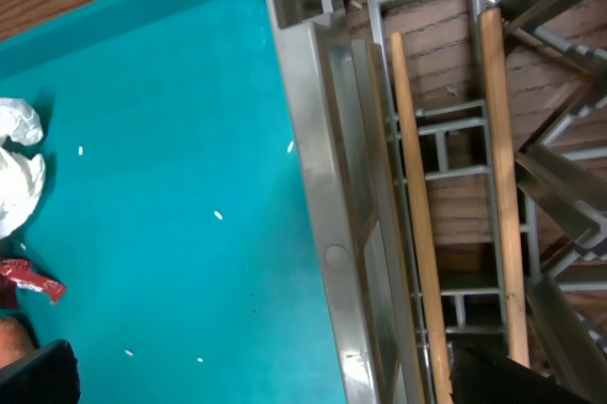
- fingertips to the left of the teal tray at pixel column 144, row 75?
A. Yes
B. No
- B. No
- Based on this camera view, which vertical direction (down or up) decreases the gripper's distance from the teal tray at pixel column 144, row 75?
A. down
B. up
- B. up
